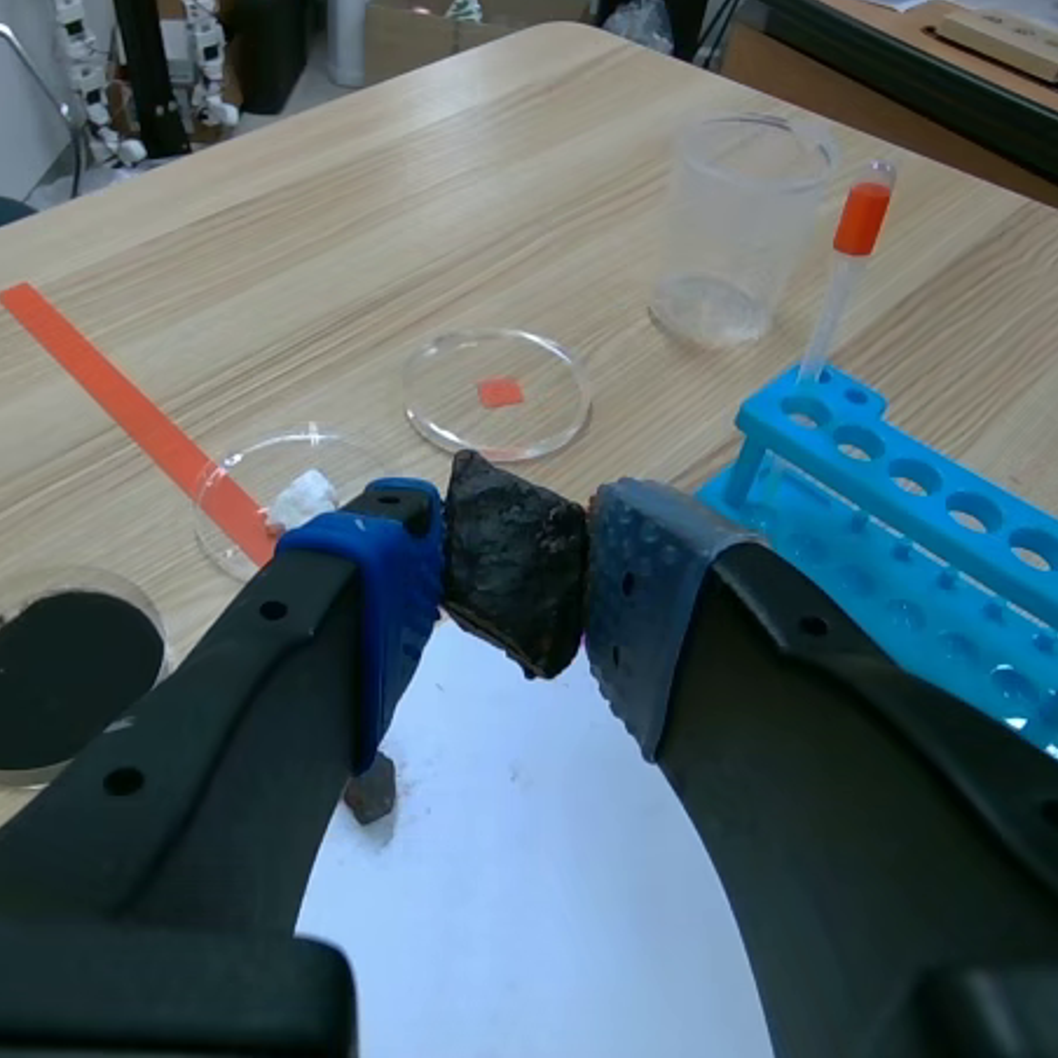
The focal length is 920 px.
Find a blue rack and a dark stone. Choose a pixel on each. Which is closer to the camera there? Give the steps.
Blue rack: at (1019, 584), depth ≈ 29.7 cm
Dark stone: at (513, 537), depth ≈ 14.5 cm
Compare the depths: 14.5 < 29.7
Closer: dark stone
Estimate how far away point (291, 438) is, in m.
0.428
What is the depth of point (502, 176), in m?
0.590
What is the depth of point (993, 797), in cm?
7.3
